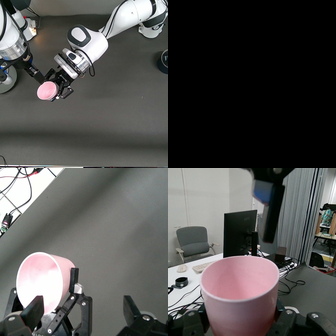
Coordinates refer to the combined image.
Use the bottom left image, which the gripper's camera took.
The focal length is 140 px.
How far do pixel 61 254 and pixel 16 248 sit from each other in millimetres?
227

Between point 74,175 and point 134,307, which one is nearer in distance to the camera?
point 134,307

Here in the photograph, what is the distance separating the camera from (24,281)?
20.7 cm

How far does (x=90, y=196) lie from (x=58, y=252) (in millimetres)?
289

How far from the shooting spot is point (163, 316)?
1.942 feet

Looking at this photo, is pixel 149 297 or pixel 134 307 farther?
pixel 149 297

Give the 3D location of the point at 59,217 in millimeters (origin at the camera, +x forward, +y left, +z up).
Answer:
(625, 114, 156)

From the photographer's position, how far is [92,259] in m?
0.619

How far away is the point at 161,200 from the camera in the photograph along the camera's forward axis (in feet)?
1.809

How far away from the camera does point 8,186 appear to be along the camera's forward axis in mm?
647

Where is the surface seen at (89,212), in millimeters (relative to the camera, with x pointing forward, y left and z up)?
(602, -25, 177)

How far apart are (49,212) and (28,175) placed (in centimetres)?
19.6

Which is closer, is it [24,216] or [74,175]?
[74,175]

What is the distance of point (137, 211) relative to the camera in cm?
57.0

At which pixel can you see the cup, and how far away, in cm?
(41, 280), 23.1 cm

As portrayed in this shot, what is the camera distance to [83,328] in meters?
0.188

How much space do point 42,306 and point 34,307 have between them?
0.069ft

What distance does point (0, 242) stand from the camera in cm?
67.7
